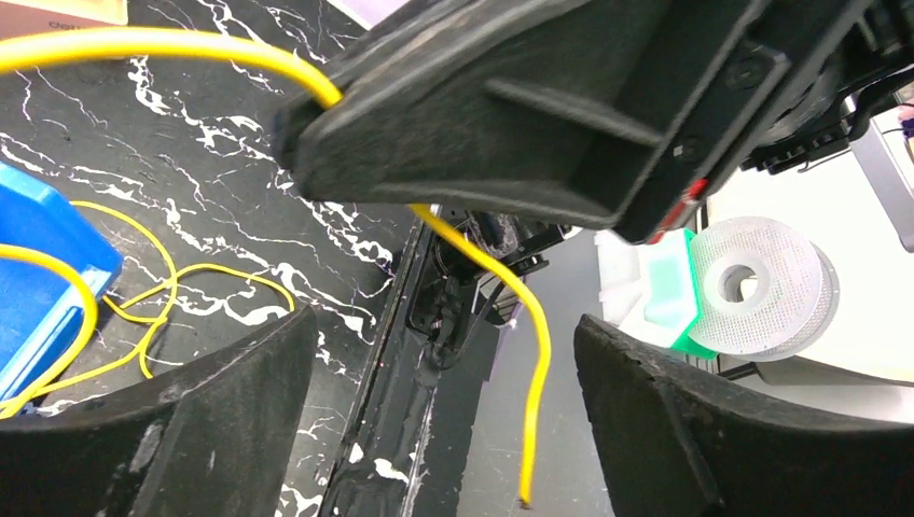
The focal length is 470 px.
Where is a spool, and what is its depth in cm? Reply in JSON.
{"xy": [763, 322], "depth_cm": 61.1}
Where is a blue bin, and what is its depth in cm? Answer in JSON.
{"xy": [42, 225], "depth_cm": 25.3}
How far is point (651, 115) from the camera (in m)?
0.106
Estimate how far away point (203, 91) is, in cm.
41.9
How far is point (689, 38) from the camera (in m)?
0.098
